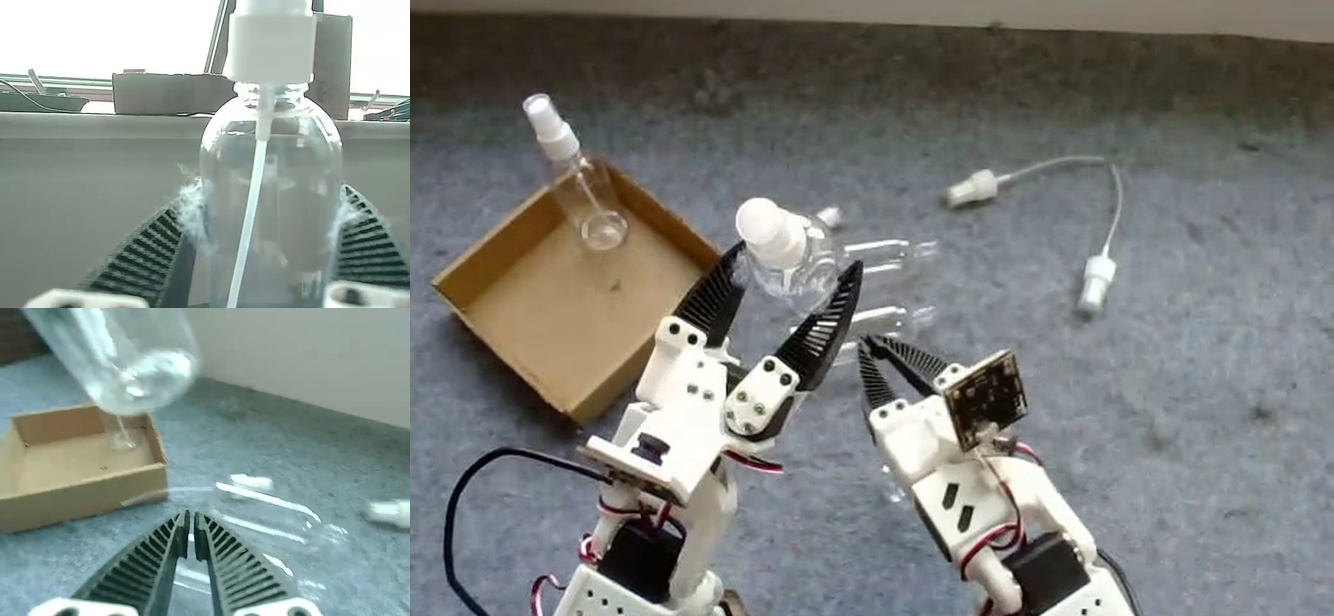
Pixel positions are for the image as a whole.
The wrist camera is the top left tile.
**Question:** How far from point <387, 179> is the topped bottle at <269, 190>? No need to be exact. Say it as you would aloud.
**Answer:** Fifty-eight centimetres.

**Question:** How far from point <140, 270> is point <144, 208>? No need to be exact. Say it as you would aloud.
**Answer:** Thirty-nine centimetres.

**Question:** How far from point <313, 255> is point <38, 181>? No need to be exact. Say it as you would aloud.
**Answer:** Forty centimetres.

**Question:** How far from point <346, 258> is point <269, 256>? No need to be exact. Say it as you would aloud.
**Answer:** Three centimetres.

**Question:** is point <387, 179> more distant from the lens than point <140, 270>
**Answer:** Yes.

